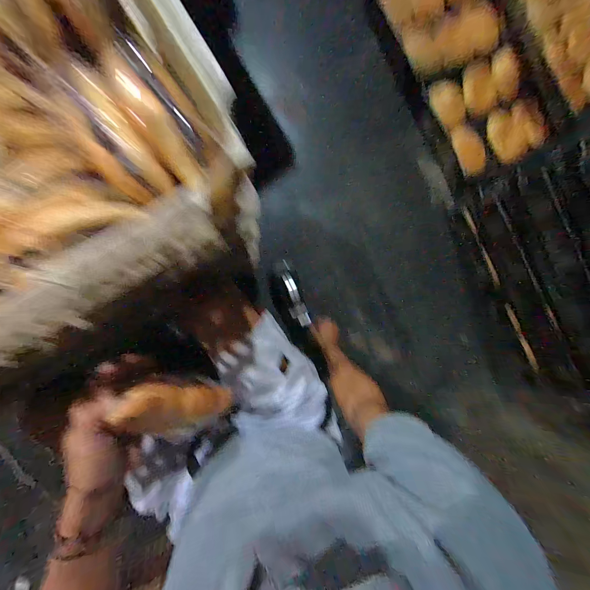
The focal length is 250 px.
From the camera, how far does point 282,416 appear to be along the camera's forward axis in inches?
17.14

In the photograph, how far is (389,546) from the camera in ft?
0.638

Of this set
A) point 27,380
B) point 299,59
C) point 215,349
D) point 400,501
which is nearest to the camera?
point 400,501

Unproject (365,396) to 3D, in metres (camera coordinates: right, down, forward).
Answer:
(0.132, 0.189, 0.465)

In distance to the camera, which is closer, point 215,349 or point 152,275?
point 152,275

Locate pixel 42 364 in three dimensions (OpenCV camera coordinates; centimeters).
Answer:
(-26.2, 7.3, 26.0)

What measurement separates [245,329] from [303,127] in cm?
53.0

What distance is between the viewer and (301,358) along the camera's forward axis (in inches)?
19.15

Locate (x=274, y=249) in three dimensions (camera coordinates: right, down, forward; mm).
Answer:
(-61, -133, 725)

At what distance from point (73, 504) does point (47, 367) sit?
0.440 feet

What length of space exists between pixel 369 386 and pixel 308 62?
0.740 metres

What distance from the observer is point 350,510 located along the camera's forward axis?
0.230 m

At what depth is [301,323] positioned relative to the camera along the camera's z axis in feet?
2.454

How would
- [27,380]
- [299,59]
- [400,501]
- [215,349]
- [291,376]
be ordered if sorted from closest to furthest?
[400,501], [27,380], [215,349], [291,376], [299,59]

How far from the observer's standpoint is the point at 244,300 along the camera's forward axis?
0.392 metres

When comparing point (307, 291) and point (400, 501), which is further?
point (307, 291)

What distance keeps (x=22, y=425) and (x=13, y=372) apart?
5.4cm

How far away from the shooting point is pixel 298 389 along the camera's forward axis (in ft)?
1.455

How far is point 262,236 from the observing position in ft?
2.355

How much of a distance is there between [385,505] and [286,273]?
584 millimetres

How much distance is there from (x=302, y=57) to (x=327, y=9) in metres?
0.092

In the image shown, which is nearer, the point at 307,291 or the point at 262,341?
the point at 262,341

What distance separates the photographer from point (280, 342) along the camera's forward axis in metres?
0.453
